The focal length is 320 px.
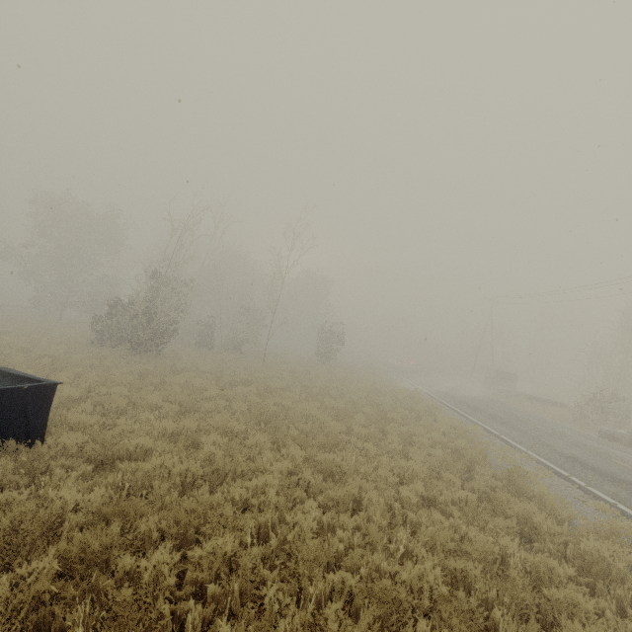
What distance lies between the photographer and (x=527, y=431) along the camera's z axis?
619 inches

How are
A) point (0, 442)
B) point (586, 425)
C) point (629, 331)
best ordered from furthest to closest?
1. point (629, 331)
2. point (586, 425)
3. point (0, 442)

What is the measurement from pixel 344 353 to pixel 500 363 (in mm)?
27535

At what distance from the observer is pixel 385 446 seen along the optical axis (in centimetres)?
967

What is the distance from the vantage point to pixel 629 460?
12984 millimetres

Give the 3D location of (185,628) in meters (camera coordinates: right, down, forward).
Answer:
(-1.50, 3.59, 3.63)

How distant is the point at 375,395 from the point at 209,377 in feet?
30.2

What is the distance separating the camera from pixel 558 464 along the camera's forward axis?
11148mm

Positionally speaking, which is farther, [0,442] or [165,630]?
[0,442]

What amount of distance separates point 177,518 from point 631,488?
12.9 metres

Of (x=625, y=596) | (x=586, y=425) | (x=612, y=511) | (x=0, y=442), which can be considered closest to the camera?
(x=625, y=596)

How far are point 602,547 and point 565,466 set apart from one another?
6.79 meters

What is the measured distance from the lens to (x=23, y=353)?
49.3ft

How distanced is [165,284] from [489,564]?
2455 cm

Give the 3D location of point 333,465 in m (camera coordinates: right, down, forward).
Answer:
(0.42, 3.62, 7.65)

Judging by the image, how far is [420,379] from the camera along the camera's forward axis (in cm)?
3372

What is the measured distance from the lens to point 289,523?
5668mm

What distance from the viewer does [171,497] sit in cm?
559

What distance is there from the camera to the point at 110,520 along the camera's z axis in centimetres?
457

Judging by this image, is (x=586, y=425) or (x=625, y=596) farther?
(x=586, y=425)

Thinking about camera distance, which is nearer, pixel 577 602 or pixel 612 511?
pixel 577 602
